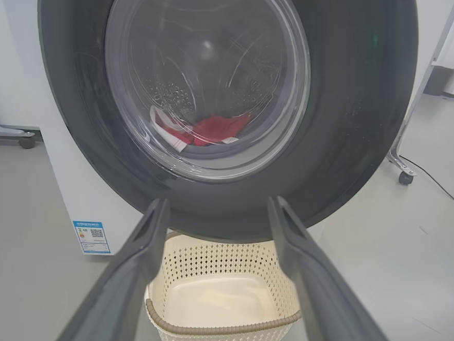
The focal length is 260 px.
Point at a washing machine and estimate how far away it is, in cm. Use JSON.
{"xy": [277, 117], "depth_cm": 39.1}
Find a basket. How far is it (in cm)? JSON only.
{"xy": [221, 302], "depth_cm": 47.0}
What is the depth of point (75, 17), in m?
0.270
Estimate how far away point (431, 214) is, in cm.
75.7
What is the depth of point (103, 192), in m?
0.414
